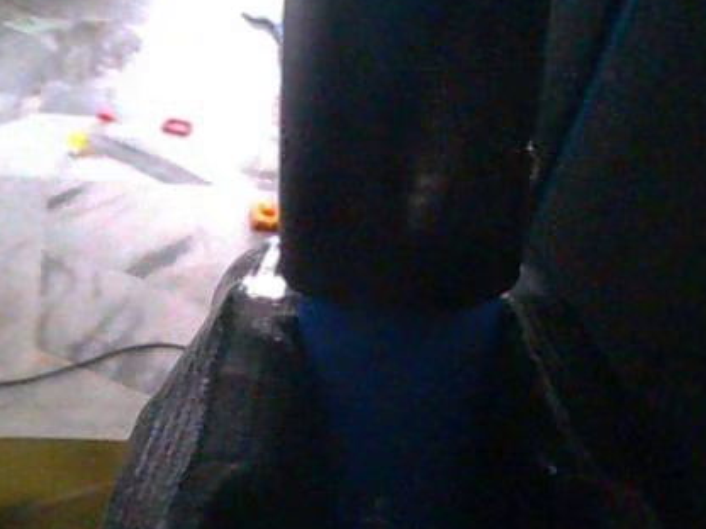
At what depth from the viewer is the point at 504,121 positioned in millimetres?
61

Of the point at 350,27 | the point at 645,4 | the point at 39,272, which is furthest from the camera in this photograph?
the point at 39,272

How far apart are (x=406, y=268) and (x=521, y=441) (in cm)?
1.9

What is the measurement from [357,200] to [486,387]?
0.02m

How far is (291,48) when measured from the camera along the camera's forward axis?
0.06 metres

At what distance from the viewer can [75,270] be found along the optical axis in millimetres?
1189

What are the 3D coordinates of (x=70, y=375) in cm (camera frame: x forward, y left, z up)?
(100.9, 41.7, -16.4)

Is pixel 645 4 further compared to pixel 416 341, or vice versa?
pixel 645 4

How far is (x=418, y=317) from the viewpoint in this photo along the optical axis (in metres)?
0.07

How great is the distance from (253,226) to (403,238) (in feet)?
4.41

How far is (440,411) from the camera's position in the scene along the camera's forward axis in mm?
70

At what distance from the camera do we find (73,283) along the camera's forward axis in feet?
3.81

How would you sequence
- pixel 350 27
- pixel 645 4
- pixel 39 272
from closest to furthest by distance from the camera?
pixel 350 27, pixel 645 4, pixel 39 272

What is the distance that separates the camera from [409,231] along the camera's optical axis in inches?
2.44

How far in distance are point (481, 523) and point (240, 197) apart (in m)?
1.42

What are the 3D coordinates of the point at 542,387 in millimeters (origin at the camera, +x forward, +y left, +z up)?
(66, -17, -11)

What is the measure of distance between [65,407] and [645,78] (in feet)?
2.78

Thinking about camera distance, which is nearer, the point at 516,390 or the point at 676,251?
the point at 516,390

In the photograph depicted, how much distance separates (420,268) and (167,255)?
1257 mm

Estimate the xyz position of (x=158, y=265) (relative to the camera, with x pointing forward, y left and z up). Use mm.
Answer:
(1240, 352, -2)

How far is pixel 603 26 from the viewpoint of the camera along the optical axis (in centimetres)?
43.6

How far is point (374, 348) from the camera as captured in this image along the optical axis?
6.6 centimetres
